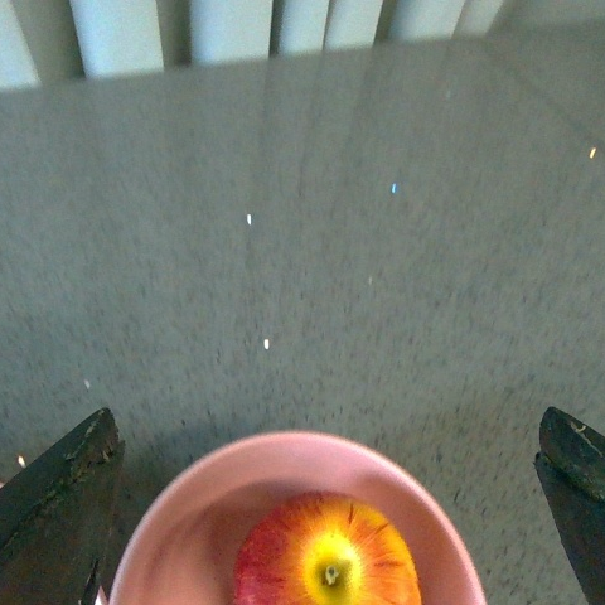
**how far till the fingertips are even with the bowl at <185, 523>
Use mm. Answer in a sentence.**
Projected onto the approach axis, the distance from the fingertips to the bowl at <185, 523> comes to 52 mm.

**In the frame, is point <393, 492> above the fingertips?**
No.

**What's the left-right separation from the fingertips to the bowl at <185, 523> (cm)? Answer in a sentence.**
The lateral shift required before the jaws line up with the bowl at <185, 523> is 4 cm to the left.

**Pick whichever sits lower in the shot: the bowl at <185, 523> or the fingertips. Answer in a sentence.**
In the shot, the bowl at <185, 523> appears lower than the fingertips.

